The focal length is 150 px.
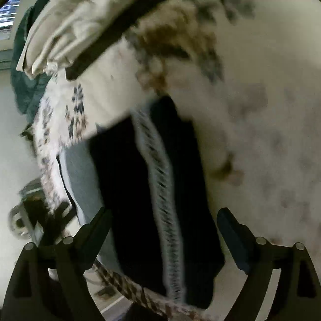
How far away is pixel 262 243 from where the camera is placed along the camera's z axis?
58mm

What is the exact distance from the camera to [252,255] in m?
0.054

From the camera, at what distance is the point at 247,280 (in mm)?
40

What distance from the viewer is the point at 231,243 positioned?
0.071 meters

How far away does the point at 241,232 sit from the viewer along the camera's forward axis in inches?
2.72
